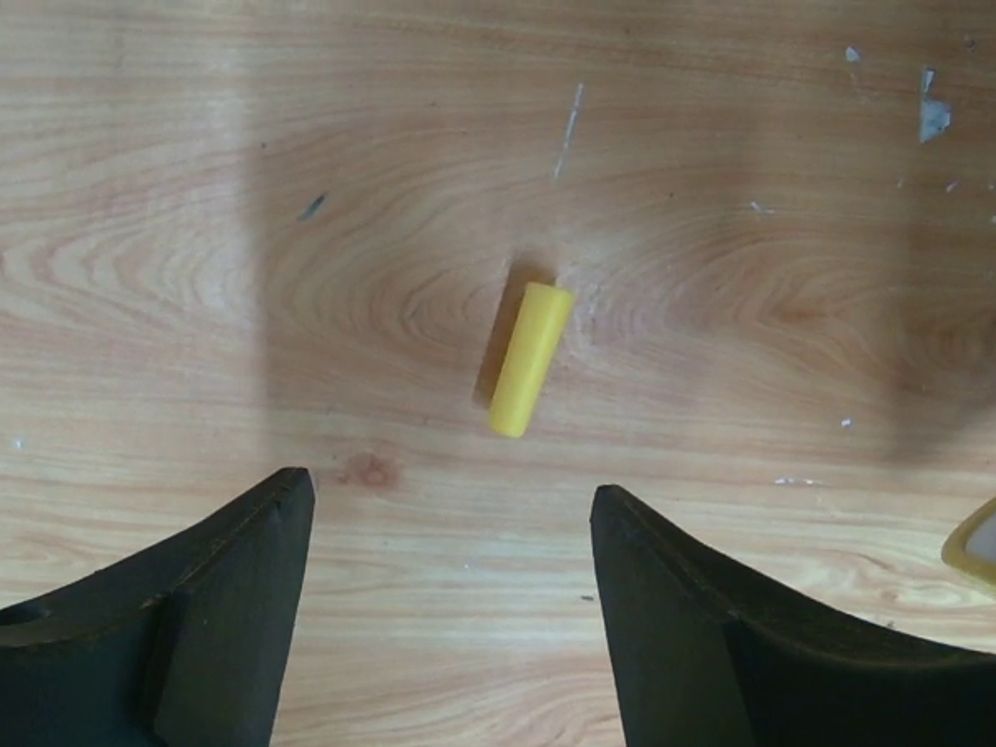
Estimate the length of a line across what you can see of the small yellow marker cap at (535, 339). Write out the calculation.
Physical span ≈ 4.1 cm
Edges: (507, 435), (552, 285)
Span in the image = √((552 − 507)² + (435 − 285)²) = 157 px
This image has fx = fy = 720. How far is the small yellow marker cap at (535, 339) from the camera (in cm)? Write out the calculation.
Distance = focal length × physical span / span in the image = 720 × 4.1 / 157 = 18.8 cm
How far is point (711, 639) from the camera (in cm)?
7.7
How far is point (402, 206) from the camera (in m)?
0.175
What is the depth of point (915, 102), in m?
0.177
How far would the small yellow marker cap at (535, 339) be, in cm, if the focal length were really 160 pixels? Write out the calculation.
Distance = focal length × physical span / span in the image = 160 × 4.1 / 157 = 4.2 cm
